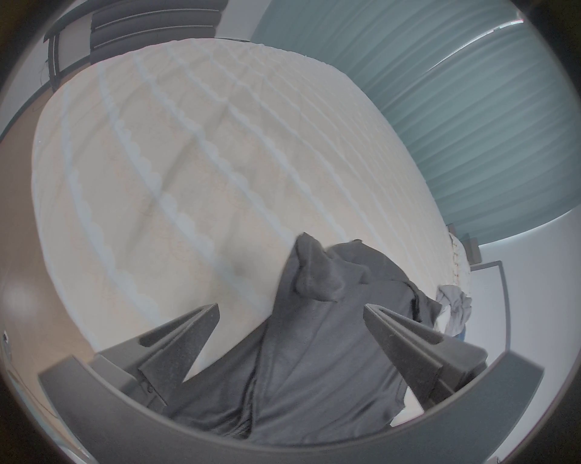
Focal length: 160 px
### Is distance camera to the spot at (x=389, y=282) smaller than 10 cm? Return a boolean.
False

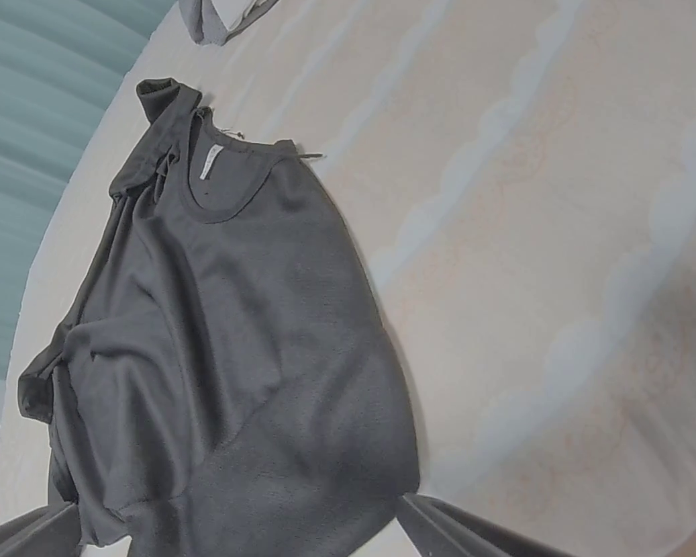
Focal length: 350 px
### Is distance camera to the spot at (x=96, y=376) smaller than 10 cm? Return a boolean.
False

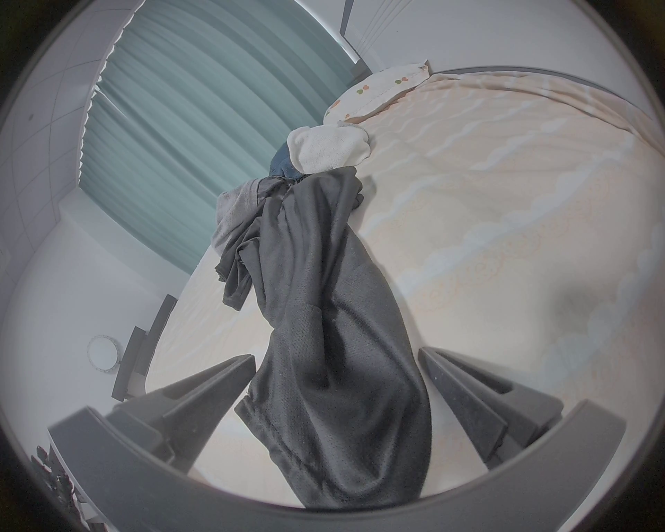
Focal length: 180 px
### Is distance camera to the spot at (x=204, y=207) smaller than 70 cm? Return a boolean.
False

